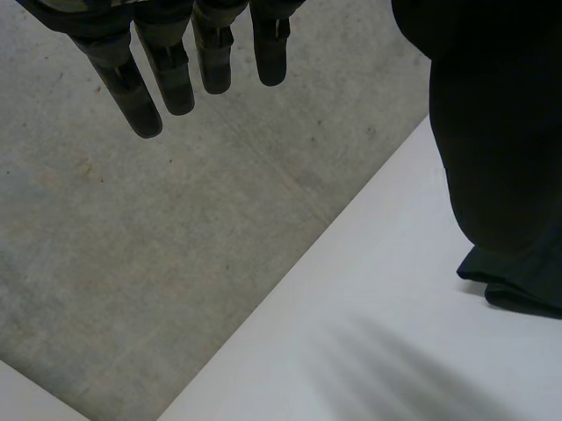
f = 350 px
Pixel [339, 38] has a depth from the camera of 72.5 cm.
Pixel [219, 112] has a depth from the camera of 66.1 cm.
Pixel [424, 177] has a depth from the camera of 61.0 cm.
Pixel [533, 406] has a depth from the camera of 26.5 cm.
Pixel [73, 275] has a depth from the camera of 60.2 cm.
Pixel [50, 329] has a depth from the camera of 59.6 cm.
The z-distance from the camera to pixel [337, 316] is 50.7 cm.
